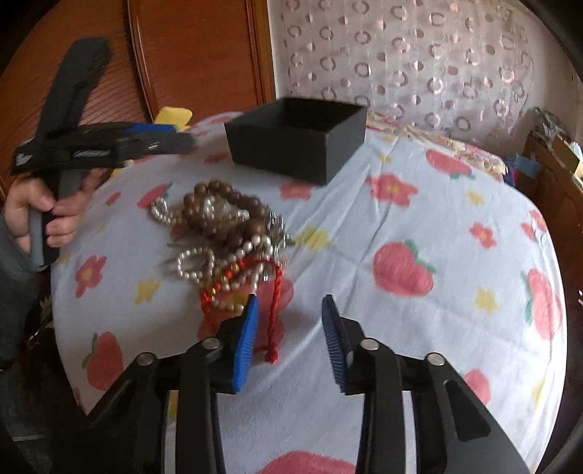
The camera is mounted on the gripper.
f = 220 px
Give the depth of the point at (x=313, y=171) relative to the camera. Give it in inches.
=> around 8.1 in
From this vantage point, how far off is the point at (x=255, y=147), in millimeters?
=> around 221 mm
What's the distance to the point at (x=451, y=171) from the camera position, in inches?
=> around 9.1 in
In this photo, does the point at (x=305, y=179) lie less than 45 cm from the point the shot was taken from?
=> yes
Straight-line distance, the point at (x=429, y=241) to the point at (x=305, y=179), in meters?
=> around 0.132 m
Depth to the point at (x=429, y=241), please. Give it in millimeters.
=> around 159 mm
